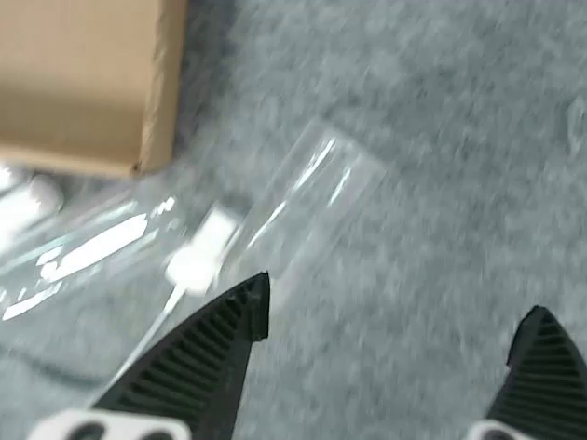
Input: Let me know the depth of the point at x=570, y=214.
1. 128 millimetres
2. 227 millimetres
Output: 2.
Input: How far does the camera sit from the point at x=495, y=368?
1. 235 millimetres
2. 348 millimetres
Output: 1.
Input: What distance is the point at x=188, y=355 from the camera at?
1. 197 millimetres
2. 94 millimetres
Output: 2.
Input: Work out how far the point at x=339, y=172 is from the camera's viewpoint.
1. 110 millimetres
2. 220 millimetres
3. 441 millimetres
Output: 2.
